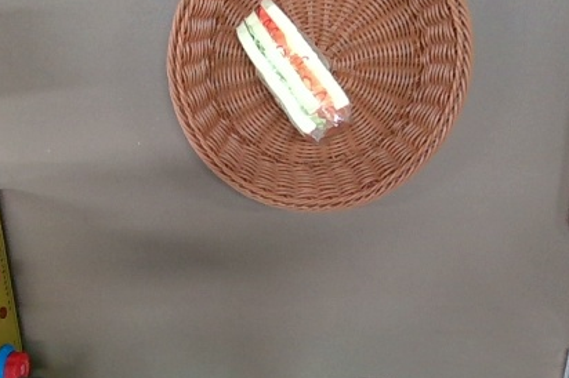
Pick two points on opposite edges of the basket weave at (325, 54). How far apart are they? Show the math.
Actual span ≈ 28.7 cm
Endpoints: (169, 54), (470, 54)
Span in the image = 470 - 169 = 301 px
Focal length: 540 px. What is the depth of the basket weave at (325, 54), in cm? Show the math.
Depth = focal length · actual span / span in the image = 540 · 28.7 / 301 = 51.5 cm
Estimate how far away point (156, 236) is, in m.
0.640
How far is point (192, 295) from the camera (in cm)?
66.5
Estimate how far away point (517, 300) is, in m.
0.655
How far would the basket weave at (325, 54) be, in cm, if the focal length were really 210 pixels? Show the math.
Depth = focal length · actual span / span in the image = 210 · 28.7 / 301 = 20.0 cm
